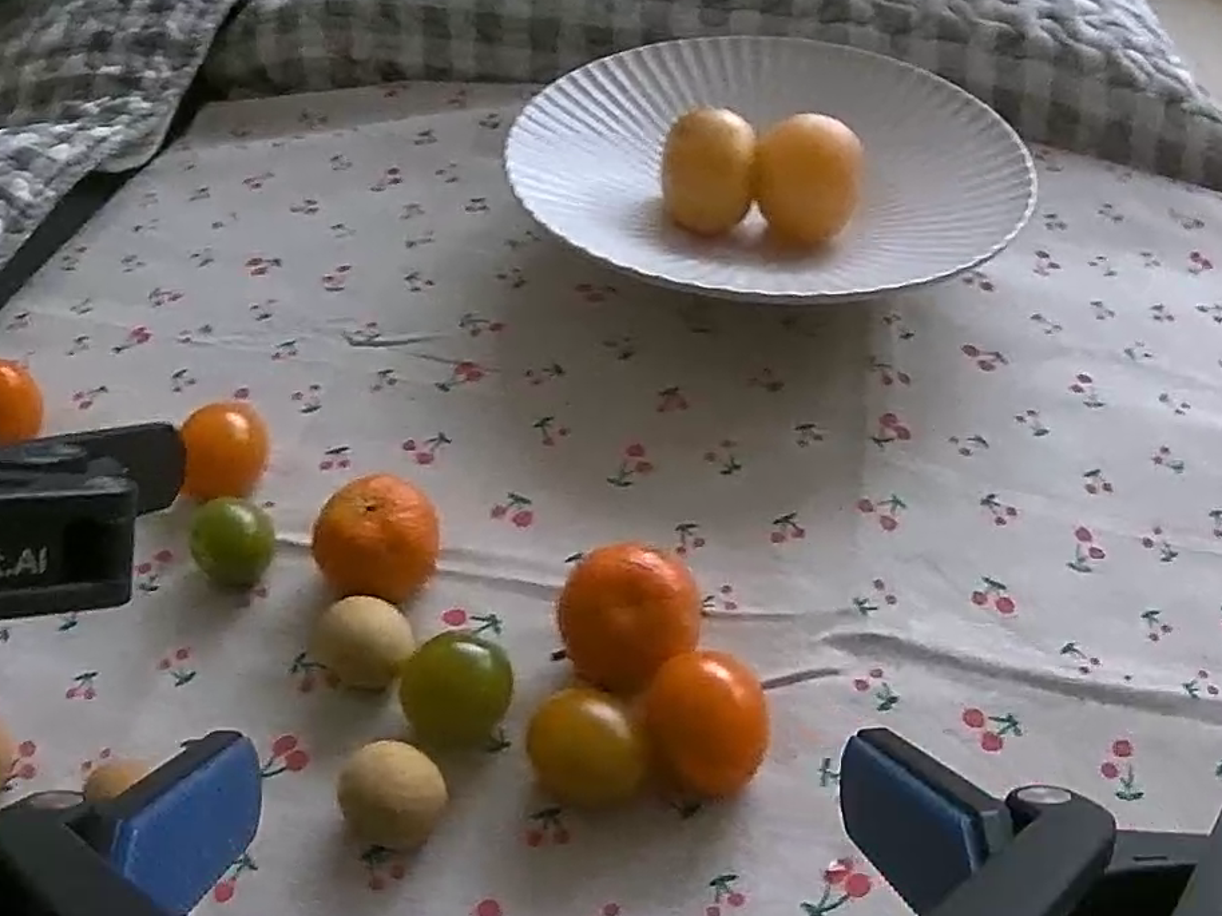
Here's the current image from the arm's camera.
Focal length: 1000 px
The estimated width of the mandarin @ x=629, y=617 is 3.9 centimeters.
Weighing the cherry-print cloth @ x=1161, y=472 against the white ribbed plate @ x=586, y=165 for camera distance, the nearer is the cherry-print cloth.
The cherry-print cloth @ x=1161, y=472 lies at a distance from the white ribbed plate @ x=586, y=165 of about 25.6 centimeters.
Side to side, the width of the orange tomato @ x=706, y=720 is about 3.1 centimeters.
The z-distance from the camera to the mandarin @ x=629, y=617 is 25.2 centimeters.
